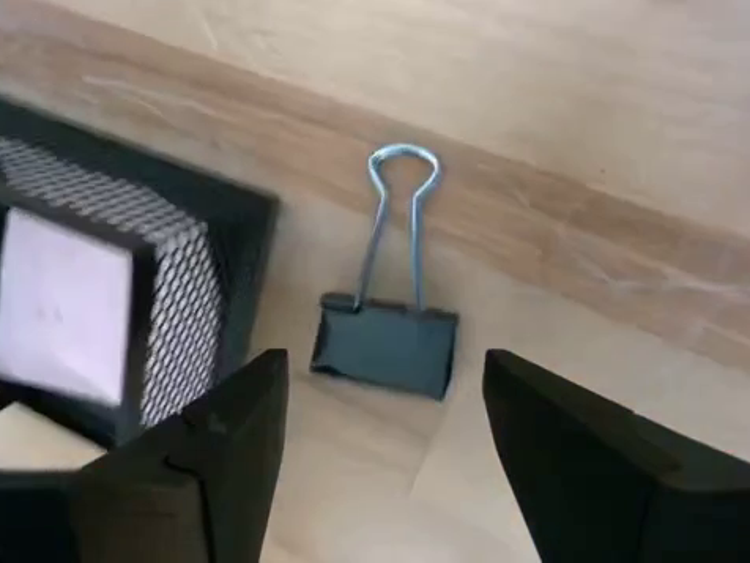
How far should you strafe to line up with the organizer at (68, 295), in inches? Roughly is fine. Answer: Probably 3 in left.
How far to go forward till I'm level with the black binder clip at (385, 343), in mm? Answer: Still 9 mm.
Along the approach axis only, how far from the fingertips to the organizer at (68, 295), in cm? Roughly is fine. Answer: Around 3 cm forward.
